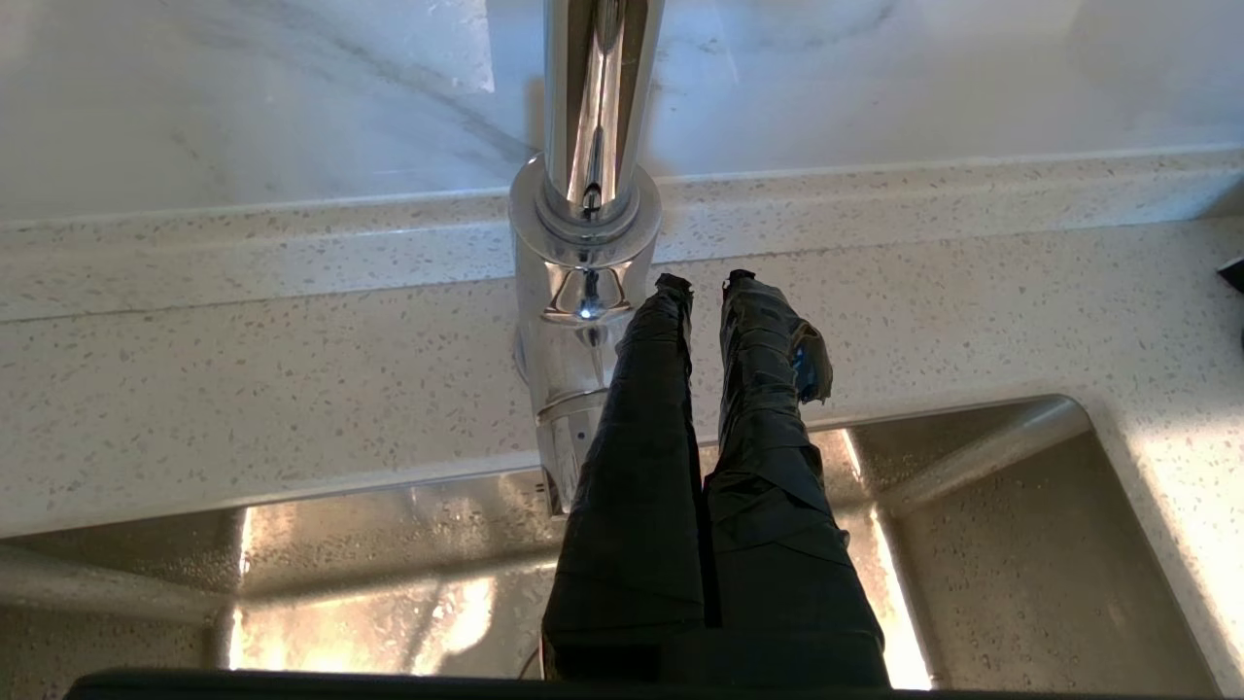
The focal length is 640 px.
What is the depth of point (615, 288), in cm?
19.2
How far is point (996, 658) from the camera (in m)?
0.373
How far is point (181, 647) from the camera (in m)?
0.366
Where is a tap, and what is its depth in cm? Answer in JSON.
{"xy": [585, 200], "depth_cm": 16.7}
